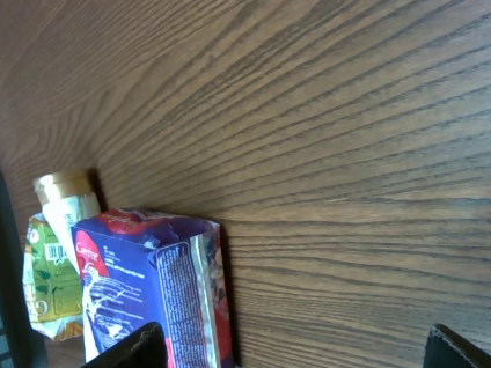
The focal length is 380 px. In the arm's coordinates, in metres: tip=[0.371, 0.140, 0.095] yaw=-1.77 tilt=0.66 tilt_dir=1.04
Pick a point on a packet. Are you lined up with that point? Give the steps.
Packet: pixel (53, 291)
Where the gripper would land if it went straight down: (426, 241)
Gap right in the picture ≈ -0.370 m
Gap up in the picture ≈ -0.123 m
Picture right, in the arm's axes = (cos(yaw), sin(yaw)) = (cos(-1.77), sin(-1.77)) = (-0.198, -0.980)
Picture up, in the arm's axes = (-sin(yaw), cos(yaw)) = (0.980, -0.198)
Move = gap right * picture right + gap up * picture up = -0.370 * (-0.198, -0.980) + (-0.123) * (0.980, -0.198) = (-0.047, 0.387) m
New position = tip + move = (0.371, 0.140) + (-0.047, 0.387) = (0.324, 0.527) m
Length of the move = sqrt((-0.047)^2 + 0.387^2) = 0.390 m
Lined up (within 0.02 m)? 0.390 >= 0.02, so no
